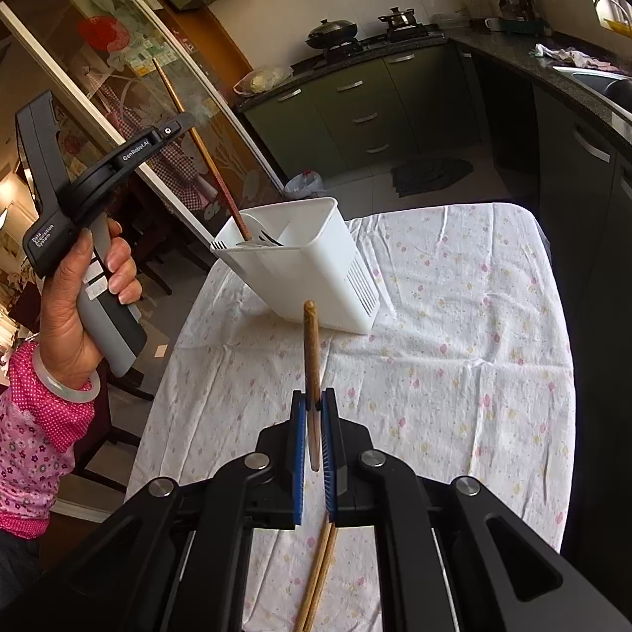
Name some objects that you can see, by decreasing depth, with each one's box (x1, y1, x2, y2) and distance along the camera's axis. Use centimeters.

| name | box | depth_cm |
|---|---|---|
| wooden chair | [110, 176, 211, 295] | 170.9 |
| clear plastic bag | [284, 171, 327, 200] | 168.5 |
| clear plastic bag | [233, 66, 292, 97] | 131.4 |
| white plastic basket | [211, 197, 379, 334] | 25.2 |

